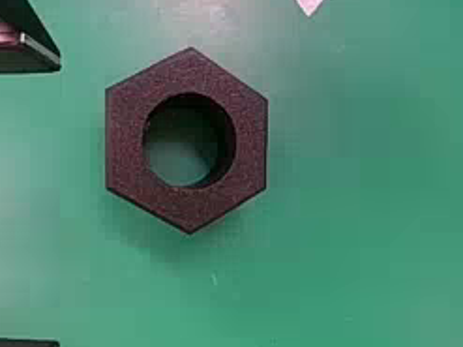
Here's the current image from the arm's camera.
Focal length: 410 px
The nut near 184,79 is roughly 8.4 centimeters across.
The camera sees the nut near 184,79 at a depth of 21.1 centimeters.
